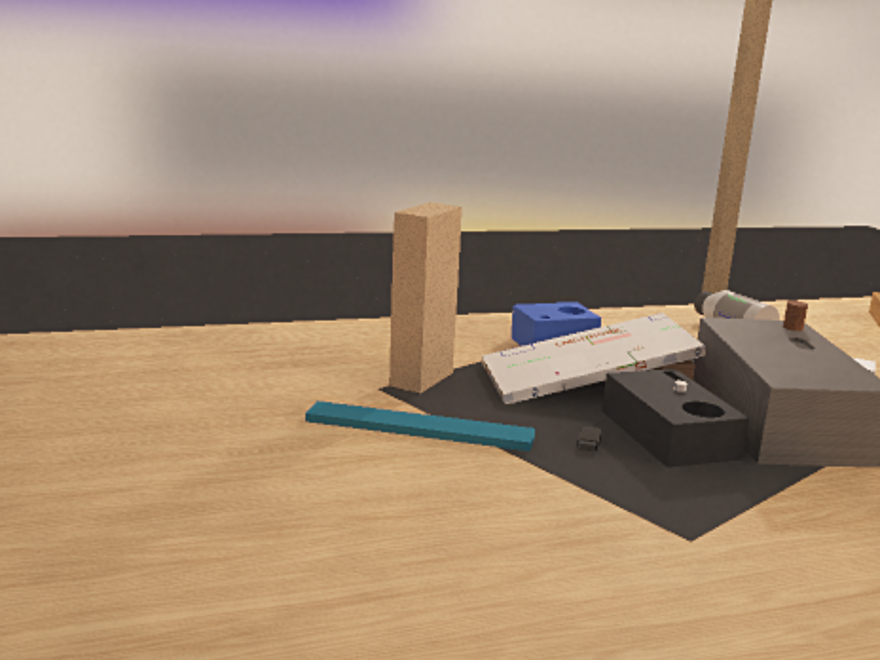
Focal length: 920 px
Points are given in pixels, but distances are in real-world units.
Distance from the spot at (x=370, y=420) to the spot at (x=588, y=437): 18.8 cm
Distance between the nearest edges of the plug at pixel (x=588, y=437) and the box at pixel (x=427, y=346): 16.5 cm
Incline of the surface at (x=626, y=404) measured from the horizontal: 89 degrees
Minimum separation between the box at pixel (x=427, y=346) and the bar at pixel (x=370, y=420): 6.6 cm
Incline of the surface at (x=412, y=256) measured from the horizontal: 90 degrees
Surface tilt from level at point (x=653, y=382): 0 degrees
